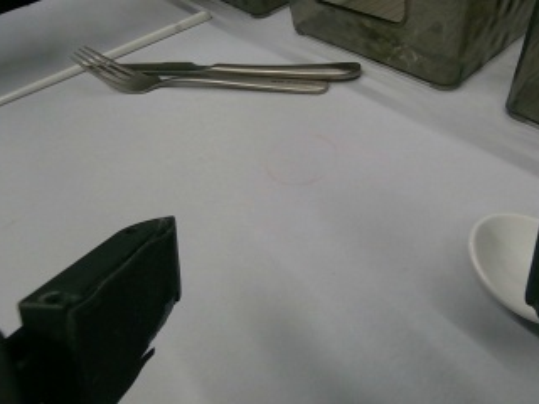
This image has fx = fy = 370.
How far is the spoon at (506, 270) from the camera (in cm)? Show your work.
Real span ≈ 3.5 cm
Opposite edges: (503, 214), (509, 308)
Apparent span = √((509 - 503)² + (308 - 214)²) = 94 px
Depth = focal length · real span / apparent span = 370 · 3.5 / 94 = 13.8 cm
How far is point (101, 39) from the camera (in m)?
0.34
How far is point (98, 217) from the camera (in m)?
0.19
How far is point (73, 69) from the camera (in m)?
0.31
